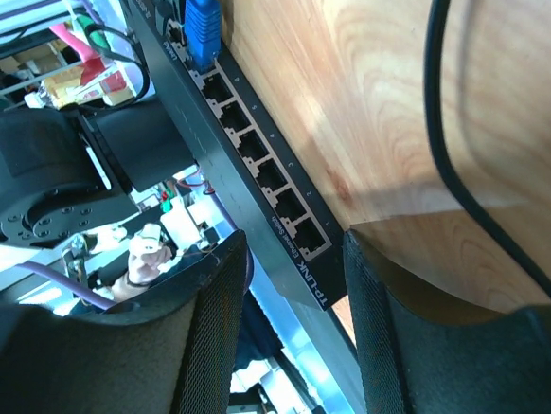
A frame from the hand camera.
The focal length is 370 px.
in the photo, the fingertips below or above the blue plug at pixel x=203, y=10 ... below
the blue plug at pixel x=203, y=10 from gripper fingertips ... 9 centimeters
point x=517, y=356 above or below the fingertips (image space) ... below
